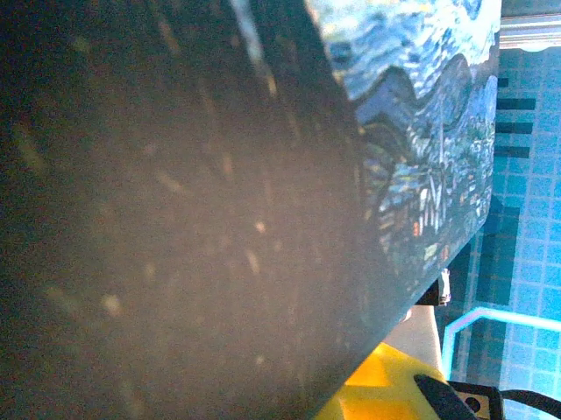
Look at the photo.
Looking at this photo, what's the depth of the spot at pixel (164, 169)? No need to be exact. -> 3 centimetres.
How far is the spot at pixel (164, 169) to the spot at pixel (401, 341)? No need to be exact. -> 18 centimetres.
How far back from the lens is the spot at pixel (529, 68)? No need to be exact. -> 60 centimetres.
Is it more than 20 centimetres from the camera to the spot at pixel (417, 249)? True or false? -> False.
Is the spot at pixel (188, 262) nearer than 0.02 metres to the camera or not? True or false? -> False.
